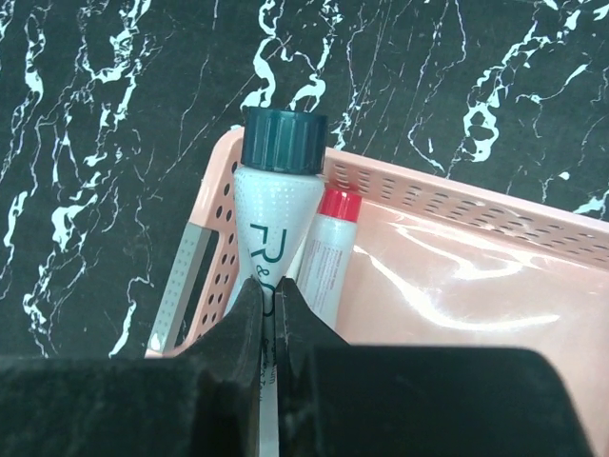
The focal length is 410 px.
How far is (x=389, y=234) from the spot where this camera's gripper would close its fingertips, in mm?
175

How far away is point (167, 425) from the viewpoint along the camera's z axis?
2.9 centimetres

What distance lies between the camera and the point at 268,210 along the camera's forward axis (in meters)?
0.124

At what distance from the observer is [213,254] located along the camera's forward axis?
0.276 m

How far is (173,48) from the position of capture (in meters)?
0.349

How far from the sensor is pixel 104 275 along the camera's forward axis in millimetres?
339

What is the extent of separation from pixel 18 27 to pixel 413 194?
401 mm

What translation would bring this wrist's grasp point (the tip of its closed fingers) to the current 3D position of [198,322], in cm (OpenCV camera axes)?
(-5.4, 4.4, 12.4)

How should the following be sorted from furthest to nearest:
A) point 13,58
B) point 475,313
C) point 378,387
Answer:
point 13,58 > point 475,313 > point 378,387

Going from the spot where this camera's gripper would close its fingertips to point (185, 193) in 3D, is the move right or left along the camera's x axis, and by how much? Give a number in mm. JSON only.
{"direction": "left", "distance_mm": 81}

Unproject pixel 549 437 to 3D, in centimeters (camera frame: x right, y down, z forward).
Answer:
(1.8, 1.5, 3.0)

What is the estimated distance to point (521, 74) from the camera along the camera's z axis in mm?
305

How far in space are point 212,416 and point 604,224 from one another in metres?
0.233

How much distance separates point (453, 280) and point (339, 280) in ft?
0.266

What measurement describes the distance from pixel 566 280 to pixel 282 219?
9.57 inches

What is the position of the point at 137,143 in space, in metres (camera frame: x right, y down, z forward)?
(-0.144, -0.073, 0.346)

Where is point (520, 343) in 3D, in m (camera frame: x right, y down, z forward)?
(0.144, 0.077, 0.285)

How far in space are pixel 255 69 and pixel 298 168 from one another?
0.241 m

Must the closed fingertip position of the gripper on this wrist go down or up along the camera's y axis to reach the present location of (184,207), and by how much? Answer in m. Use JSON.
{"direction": "up", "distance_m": 0.037}

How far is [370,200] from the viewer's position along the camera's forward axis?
1.007ft

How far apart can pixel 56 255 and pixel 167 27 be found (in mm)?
223

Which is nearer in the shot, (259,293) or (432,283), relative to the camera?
(259,293)

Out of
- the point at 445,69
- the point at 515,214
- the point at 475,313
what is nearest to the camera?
the point at 515,214

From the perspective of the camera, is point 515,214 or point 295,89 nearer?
point 515,214

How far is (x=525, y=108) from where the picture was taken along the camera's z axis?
0.992 feet

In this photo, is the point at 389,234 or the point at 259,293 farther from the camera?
the point at 389,234

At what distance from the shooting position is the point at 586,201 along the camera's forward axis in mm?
291
